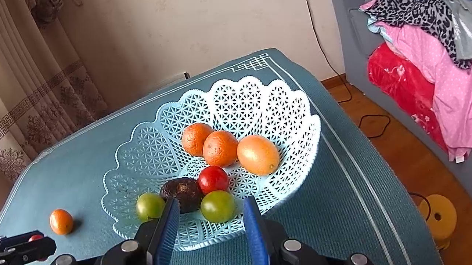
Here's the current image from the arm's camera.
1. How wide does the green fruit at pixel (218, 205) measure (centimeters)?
Around 2.9cm, I'd say.
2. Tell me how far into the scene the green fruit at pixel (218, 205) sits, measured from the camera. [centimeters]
Maybe 17.8cm.
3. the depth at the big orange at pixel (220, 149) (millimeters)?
219mm.
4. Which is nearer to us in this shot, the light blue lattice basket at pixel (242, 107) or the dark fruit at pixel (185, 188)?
It looks like the dark fruit is nearer.
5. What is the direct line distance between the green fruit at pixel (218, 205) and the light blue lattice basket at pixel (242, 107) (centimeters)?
About 13.6cm apart.
